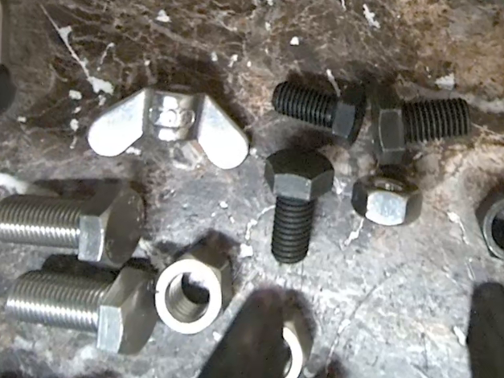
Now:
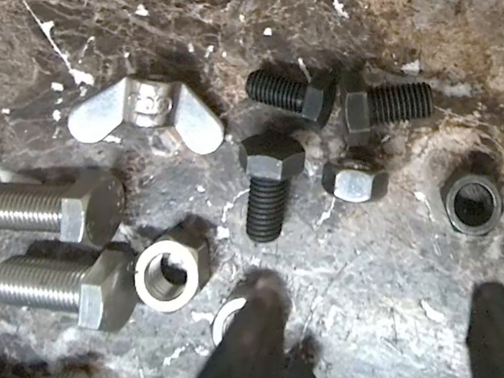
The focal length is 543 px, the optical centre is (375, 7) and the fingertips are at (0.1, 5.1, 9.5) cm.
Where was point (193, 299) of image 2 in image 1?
[216, 320]
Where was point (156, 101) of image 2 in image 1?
[179, 114]
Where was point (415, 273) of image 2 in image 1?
[447, 297]
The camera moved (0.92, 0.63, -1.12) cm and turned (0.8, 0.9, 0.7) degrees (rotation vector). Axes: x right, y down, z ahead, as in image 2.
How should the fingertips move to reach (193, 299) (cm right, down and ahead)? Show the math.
Match in image 1: (216, 320)
Lens distortion: small
Without the rotation = (216, 320) rotated by (-0.8, -0.9, -0.7) degrees = (209, 334)
Parallax in y = 334 - 299 = 35 px
Pixels from centre = 334 - 7 = 327 px
Depth = (focal length * move down - pixels from centre * move ahead) / parallax = (543 * 0.63 - 327 * (-1.12)) / 35 = (342.09 - (-366.24)) / 35 = 708.33 / 35 = 20.2 cm
Right of the camera ≈ -6.8 cm
Down from the camera ≈ 10.1 cm
Offset = (right, down, depth) - fingertips = (-6.8, 10.1, 20.2) - (0.1, 5.1, 9.5) = (-6.9, 5.0, 10.7) cm
Would the fingertips close on that exact spot? no
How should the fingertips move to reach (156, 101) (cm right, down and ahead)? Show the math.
Match in image 1: (179, 114)
Lens distortion: small
Without the rotation = (179, 114) rotated by (-0.8, -0.9, -0.7) degrees = (170, 125)
Parallax in y = 125 - 101 = 24 px
Pixels from centre = 125 - 7 = 118 px
Depth = (focal length * move down - pixels from centre * move ahead) / parallax = (543 * 0.63 - 118 * (-1.12)) / 24 = (342.09 - (-132.16)) / 24 = 474.25 / 24 = 19.8 cm
Right of the camera ≈ -8.0 cm
Down from the camera ≈ 3.2 cm
Offset = (right, down, depth) - fingertips = (-8.0, 3.2, 19.8) - (0.1, 5.1, 9.5) = (-8.1, -1.9, 10.3) cm
Would the fingertips close on that exact spot? no
